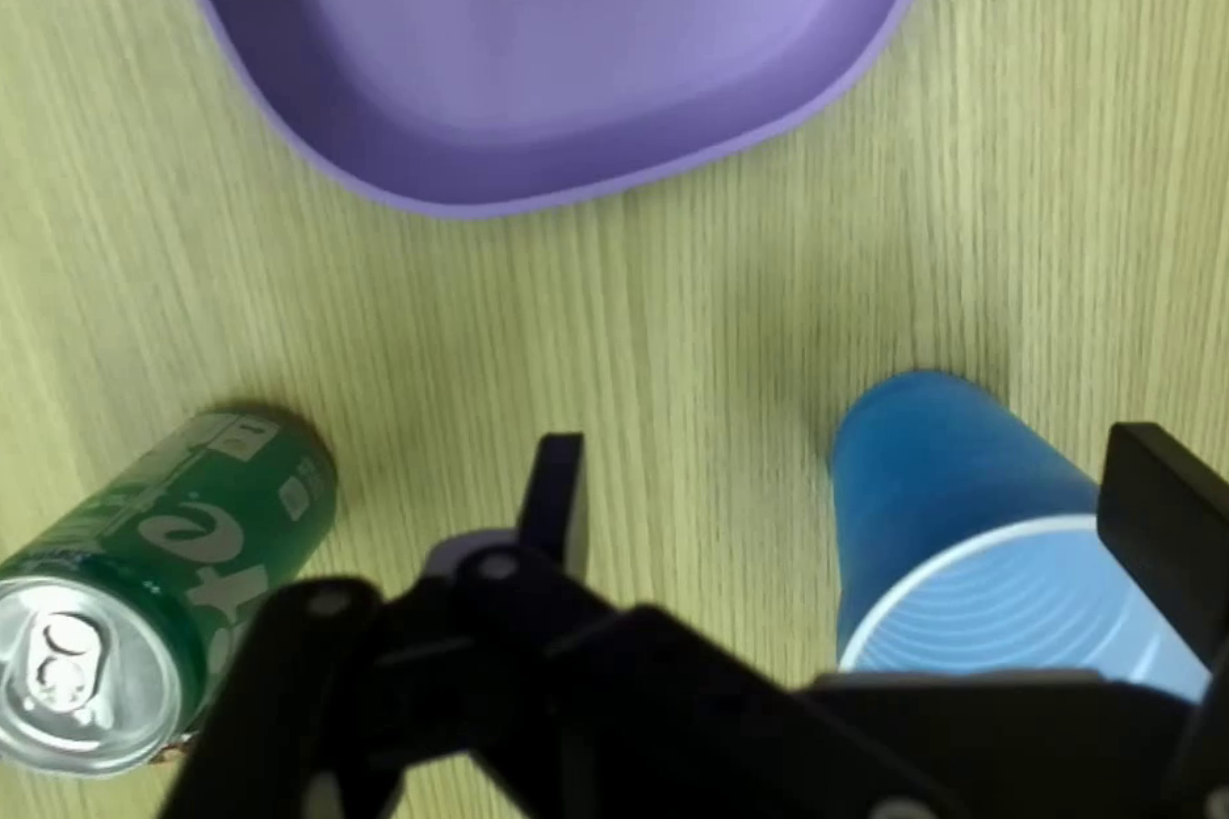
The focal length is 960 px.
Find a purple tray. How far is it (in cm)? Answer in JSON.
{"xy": [514, 51], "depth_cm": 27.0}
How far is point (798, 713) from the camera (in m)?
0.08
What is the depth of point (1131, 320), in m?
0.29
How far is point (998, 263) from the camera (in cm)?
29.0
